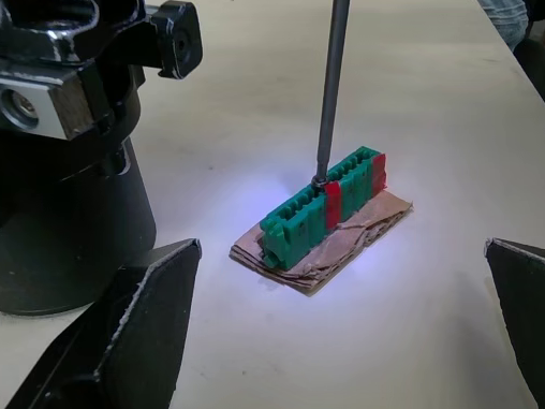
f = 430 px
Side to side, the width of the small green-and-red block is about fourteen millimetres.
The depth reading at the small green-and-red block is one hundred thirteen millimetres.
